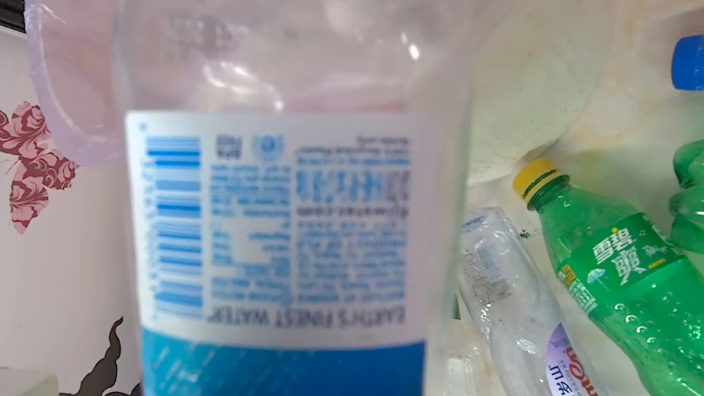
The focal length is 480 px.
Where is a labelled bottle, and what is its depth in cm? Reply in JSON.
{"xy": [283, 228], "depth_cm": 6.4}
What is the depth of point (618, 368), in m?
0.310
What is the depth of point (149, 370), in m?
0.072
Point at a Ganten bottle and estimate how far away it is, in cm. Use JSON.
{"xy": [576, 382], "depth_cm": 28.6}
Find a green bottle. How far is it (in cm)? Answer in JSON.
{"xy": [657, 316], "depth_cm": 25.4}
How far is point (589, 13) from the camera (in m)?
0.278
